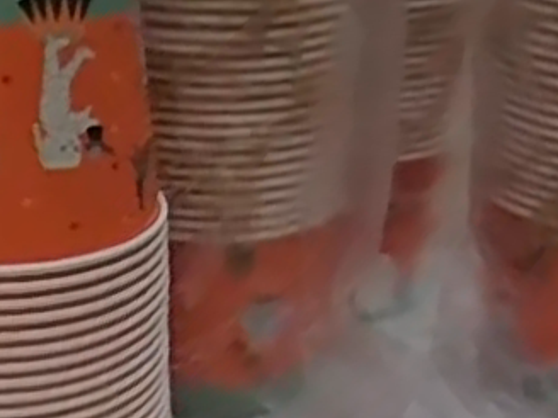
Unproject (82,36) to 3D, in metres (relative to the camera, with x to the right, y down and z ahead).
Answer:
(-0.084, -0.074, 0.490)

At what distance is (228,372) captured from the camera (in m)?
0.684

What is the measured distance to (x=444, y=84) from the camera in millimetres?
772

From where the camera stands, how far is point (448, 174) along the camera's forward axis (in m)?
0.815

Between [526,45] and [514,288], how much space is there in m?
0.151

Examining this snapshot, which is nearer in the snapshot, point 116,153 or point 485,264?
point 116,153

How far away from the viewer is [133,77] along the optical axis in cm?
52.8

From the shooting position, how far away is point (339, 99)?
2.072 feet

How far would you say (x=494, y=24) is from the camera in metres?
0.703

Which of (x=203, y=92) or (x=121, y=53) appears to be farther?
(x=203, y=92)

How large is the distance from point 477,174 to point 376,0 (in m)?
0.130

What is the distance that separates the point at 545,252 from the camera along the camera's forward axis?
0.687 m

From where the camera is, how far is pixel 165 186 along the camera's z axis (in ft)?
2.059

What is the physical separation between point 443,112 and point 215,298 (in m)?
0.227

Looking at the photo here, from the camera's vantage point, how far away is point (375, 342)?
685mm

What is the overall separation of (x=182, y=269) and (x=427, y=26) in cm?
25.1

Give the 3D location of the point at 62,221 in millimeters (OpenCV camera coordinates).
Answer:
(-96, 6, 506)

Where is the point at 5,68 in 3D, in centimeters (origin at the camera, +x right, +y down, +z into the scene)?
(-11.4, -5.9, 47.9)

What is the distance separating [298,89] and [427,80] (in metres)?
0.176

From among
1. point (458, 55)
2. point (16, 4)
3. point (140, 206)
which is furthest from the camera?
point (458, 55)

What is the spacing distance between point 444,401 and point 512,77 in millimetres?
215

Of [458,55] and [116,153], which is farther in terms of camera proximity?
[458,55]

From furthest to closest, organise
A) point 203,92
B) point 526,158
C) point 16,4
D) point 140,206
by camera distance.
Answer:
point 526,158, point 203,92, point 140,206, point 16,4
